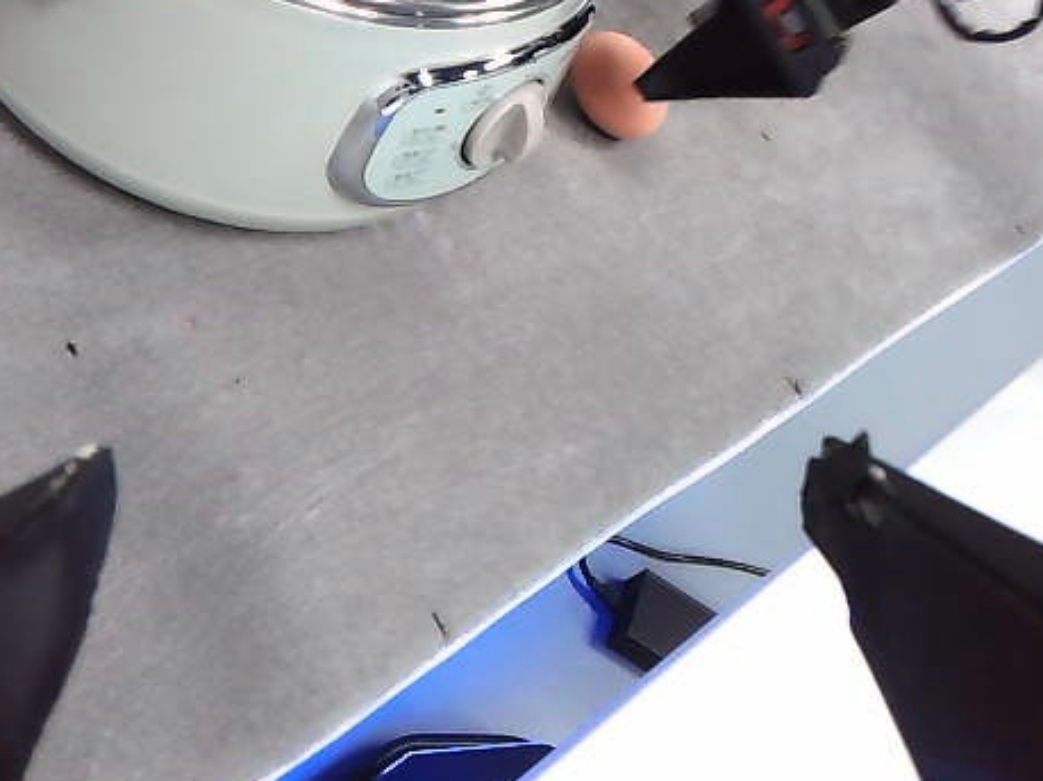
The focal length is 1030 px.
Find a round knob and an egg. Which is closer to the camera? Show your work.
Round knob: at (507, 132), depth ≈ 37.4 cm
Egg: at (610, 62), depth ≈ 50.5 cm
Depths: 37.4 < 50.5
Answer: round knob
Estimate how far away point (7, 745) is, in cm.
10.5
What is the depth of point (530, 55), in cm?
35.4
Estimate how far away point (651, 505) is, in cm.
41.8
